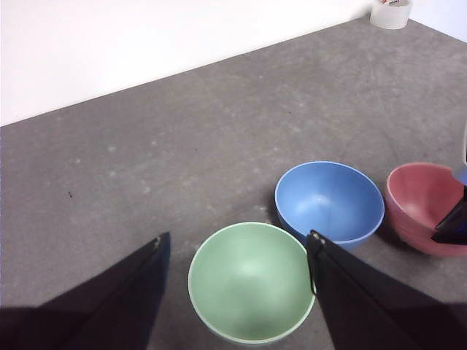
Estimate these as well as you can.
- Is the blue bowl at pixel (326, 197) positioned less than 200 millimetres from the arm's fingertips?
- nope
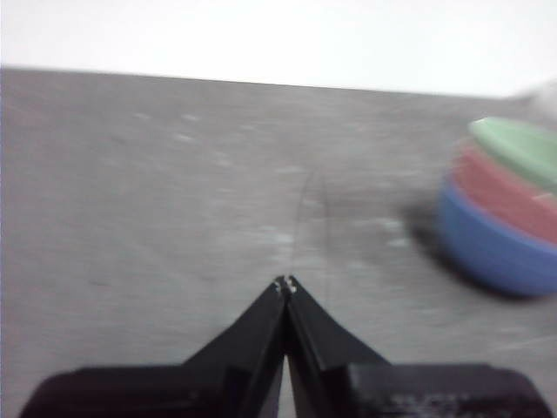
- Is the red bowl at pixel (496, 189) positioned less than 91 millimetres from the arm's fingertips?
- nope
